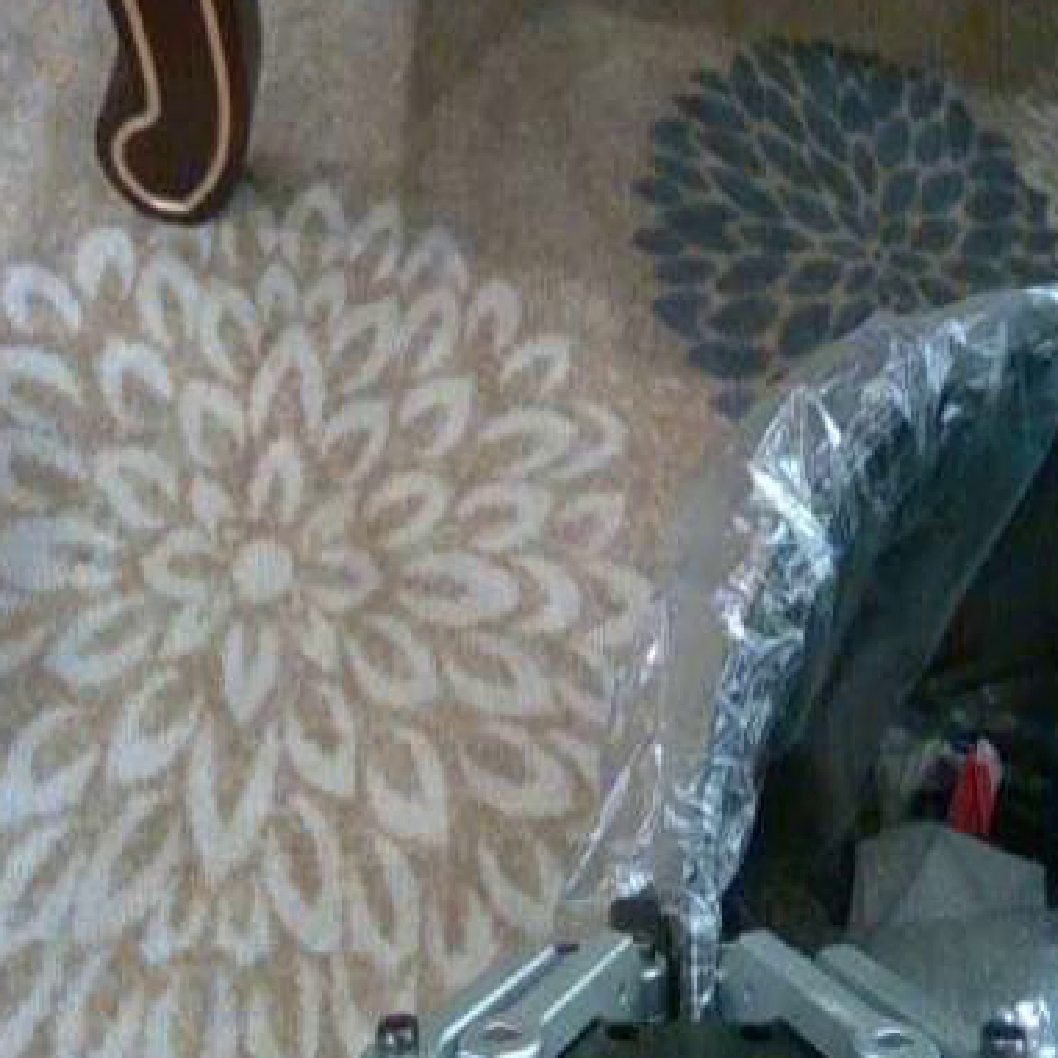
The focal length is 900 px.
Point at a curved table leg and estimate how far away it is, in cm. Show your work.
Position in the image: (176, 118)
Opposite edges: (109, 83), (254, 83)
Apparent size = 254 - 109 = 145 px
Physical size ≈ 8.2 cm
Depth = focal length · physical size / apparent size = 900 · 8.2 / 145 = 50.9 cm
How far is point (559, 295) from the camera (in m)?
0.61
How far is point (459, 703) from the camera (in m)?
0.50
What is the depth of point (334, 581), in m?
0.51
